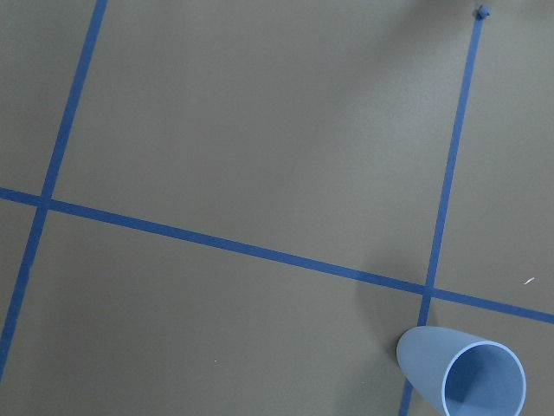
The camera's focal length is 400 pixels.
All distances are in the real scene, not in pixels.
The estimated distance from pixel 382,198 to pixel 164,380 is 29 centimetres.
The estimated distance from pixel 528,156 to pixel 67,248 is 51 centimetres.
The estimated distance from pixel 33,175 to pixel 358,17 is 37 centimetres.
